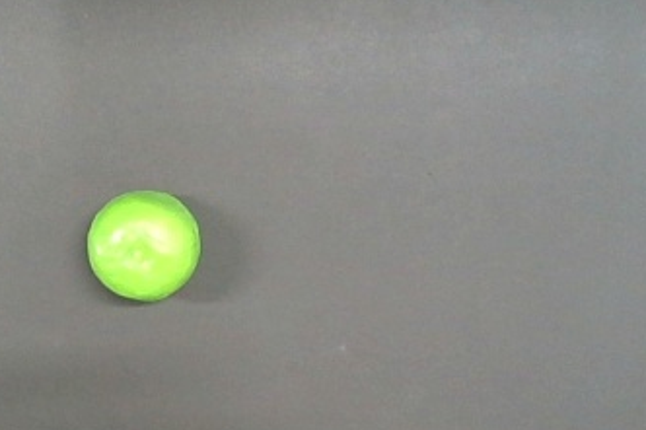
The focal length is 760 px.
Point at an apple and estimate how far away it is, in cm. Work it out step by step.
Location: (143, 244)
Endpoints: (86, 247), (201, 247)
Size in the image = 201 - 86 = 115 px
Real size ≈ 7.8 cm
Distance = focal length · real size / size in the image = 760 · 7.8 / 115 = 51.5 cm
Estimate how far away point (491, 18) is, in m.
0.537
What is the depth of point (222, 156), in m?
0.556
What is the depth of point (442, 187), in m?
0.559
